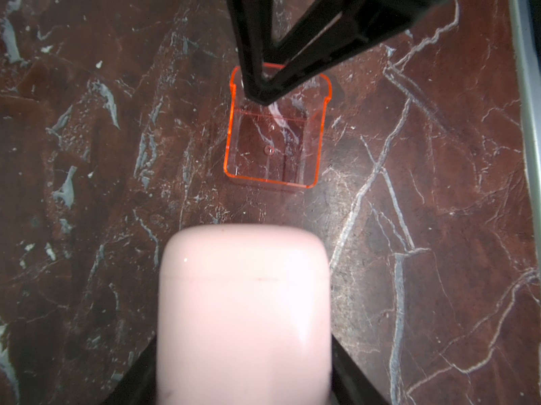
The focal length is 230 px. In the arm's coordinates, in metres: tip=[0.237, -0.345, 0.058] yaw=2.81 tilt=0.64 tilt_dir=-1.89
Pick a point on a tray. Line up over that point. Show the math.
Tray: pixel (229, 140)
Spot straight below the gripper: (242, 329)
Gap right in the image ~ -0.009 m
Gap up in the image ~ 0.097 m
Image right, in the arm's axes = (cos(yaw), sin(yaw)) = (cos(2.81), sin(2.81)) = (-0.946, 0.326)
Image up, in the arm's axes = (-sin(yaw), cos(yaw)) = (-0.326, -0.946)
Move = gap right * image right + gap up * image up = -0.009 * (-0.946, 0.326) + 0.097 * (-0.326, -0.946) = (-0.023, -0.095) m
Target = tip + move = (0.237, -0.345) + (-0.023, -0.095) = (0.214, -0.440) m
Distance to move = sqrt((-0.023)**2 + (-0.095)**2) = 0.098 m
Already lined up (within 0.02 m)? 0.098 >= 0.02, so no
